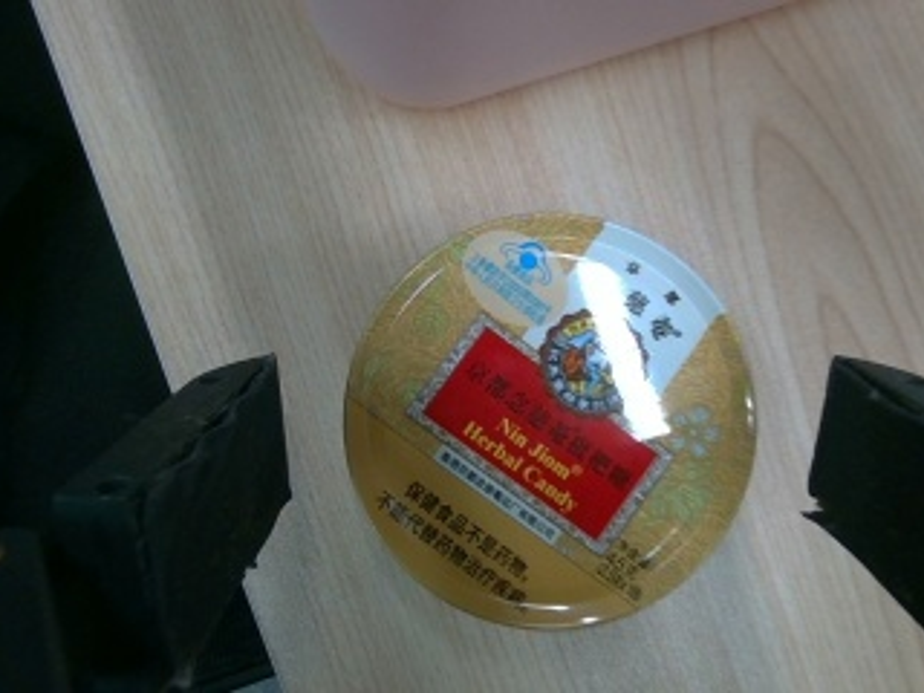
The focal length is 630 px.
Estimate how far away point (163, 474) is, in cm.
6.2
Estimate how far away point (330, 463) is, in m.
0.125
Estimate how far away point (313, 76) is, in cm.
12.7
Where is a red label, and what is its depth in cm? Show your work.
Position in the image: (567, 454)
Edges: (455, 370), (626, 498)
Size in the image = √((626 - 455)² + (498 - 370)²) = 214 px
True size ≈ 3.6 cm
Distance = focal length × true size / size in the image = 630 × 3.6 / 214 = 10.6 cm
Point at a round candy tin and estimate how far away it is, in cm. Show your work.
Position in the image: (550, 397)
Edges: (550, 215), (550, 625)
Size in the image = 625 - 215 = 410 px
True size ≈ 6.8 cm
Distance = focal length × true size / size in the image = 630 × 6.8 / 410 = 10.4 cm
